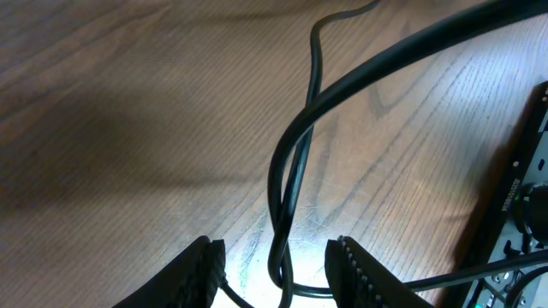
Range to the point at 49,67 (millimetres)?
It's 209 millimetres away.
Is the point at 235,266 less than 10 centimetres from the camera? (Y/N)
N.
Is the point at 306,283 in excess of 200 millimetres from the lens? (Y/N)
Y.
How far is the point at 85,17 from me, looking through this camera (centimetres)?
Maybe 22.2 centimetres.
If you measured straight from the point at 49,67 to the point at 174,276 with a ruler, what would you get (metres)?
Around 0.228 metres.
